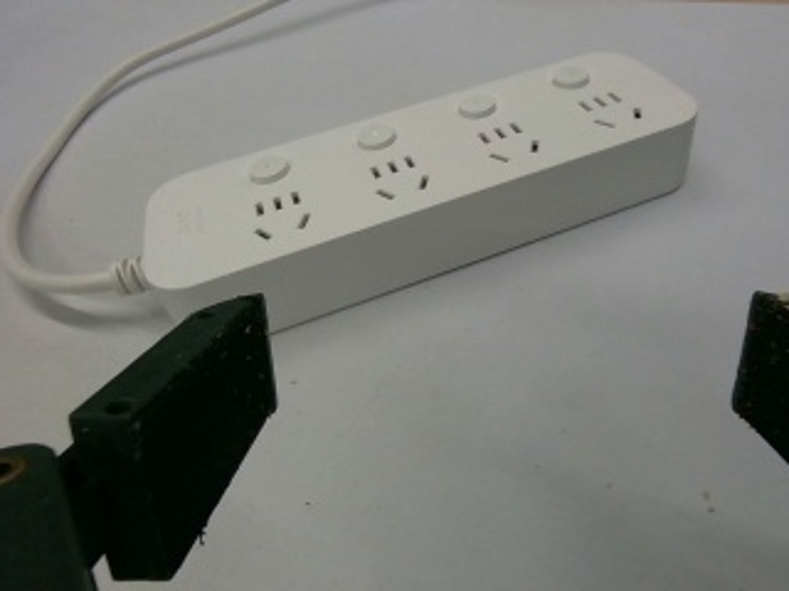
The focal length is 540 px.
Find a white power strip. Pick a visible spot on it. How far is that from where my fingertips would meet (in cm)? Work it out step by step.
Where the fingertips would meet: pixel (495, 326), depth ≈ 11.2 cm
White power strip: pixel (316, 222), depth ≈ 17.5 cm
Forward = object depth - fingertip depth = 17.5 - 11.2 = 6.3 cm
Right of the fingertips ≈ -5.3 cm
Down from the fingertips ≈ -3.0 cm
Total distance = sqrt(forward^2 + right^2 + down^2) = sqrt(6.3^2 + (-5.3)^2 + (-3.0)^2) = 8.8 cm
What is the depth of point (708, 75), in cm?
27.3
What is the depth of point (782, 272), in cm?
17.8
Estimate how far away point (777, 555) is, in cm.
12.1
